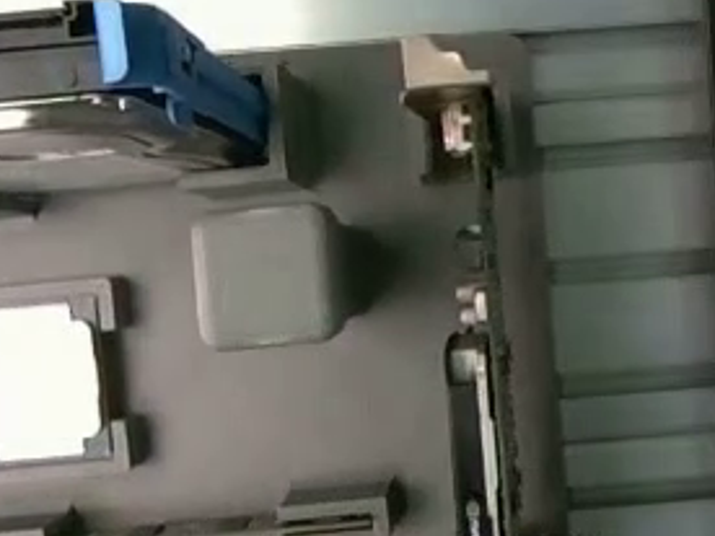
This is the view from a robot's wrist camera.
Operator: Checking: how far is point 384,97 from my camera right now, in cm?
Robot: 35
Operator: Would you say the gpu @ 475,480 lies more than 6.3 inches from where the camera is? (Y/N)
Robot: Y
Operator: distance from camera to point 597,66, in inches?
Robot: 14
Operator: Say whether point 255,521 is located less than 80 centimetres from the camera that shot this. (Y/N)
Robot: Y
